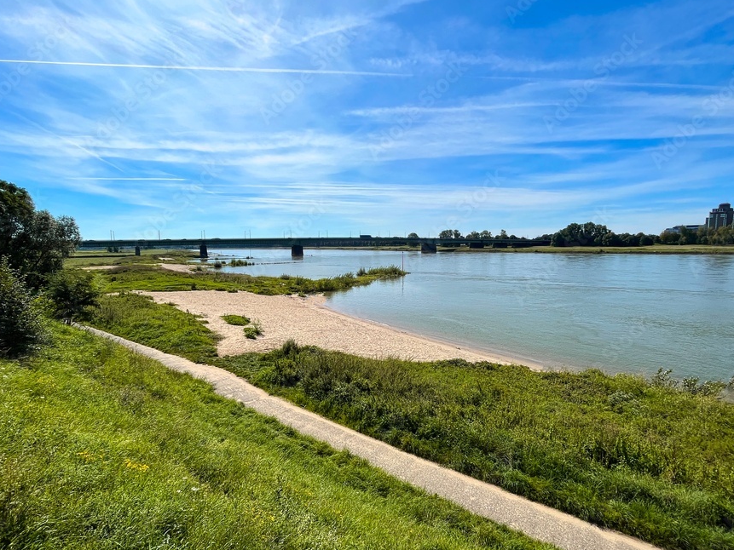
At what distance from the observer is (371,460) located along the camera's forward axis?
8697 mm

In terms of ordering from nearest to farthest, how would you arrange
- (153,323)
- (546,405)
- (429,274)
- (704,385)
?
(546,405) → (704,385) → (153,323) → (429,274)

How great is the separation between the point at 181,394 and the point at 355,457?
567 cm

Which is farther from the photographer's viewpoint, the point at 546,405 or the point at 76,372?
the point at 546,405

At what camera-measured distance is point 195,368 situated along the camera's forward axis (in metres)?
15.1

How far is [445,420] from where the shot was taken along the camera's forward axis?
33.3ft

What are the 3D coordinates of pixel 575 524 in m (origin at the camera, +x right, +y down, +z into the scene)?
(3.83, 4.63, 6.92)

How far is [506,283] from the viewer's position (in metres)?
61.6

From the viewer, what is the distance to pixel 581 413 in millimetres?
10993

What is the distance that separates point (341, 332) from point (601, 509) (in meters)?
19.7

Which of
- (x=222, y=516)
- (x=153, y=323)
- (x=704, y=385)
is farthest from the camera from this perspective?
(x=153, y=323)

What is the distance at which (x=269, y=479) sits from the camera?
622 cm

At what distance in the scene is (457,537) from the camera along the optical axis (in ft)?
19.7

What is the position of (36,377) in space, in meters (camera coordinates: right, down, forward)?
(-7.06, 2.21, 7.79)

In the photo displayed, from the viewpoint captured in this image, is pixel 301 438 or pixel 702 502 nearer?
pixel 702 502

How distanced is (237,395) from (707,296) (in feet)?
174

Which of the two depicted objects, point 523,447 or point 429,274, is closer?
point 523,447

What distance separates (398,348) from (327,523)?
1668 centimetres

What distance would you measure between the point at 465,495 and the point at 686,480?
4542mm

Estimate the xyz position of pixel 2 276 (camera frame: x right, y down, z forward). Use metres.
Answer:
(-10.18, 0.06, 10.22)

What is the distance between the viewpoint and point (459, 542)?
5808 mm

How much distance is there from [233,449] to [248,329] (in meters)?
16.4

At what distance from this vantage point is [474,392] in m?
12.2
